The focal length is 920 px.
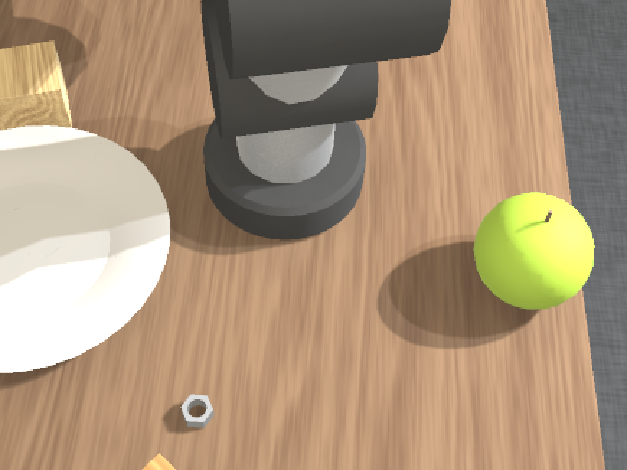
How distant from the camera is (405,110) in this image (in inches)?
25.84

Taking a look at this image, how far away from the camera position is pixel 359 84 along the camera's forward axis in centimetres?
49.8

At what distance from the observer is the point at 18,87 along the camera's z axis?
596 millimetres

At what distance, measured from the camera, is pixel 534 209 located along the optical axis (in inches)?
21.04

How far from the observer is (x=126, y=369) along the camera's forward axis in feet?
1.773

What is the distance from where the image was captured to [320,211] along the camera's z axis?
57.0 cm

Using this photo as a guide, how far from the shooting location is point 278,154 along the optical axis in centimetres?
55.0

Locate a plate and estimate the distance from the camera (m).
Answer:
[20,248], 0.578 m

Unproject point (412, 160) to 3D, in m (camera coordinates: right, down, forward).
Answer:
(0.069, -0.051, 0.632)

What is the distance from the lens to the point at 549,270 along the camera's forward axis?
1.717ft

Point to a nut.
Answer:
(193, 402)
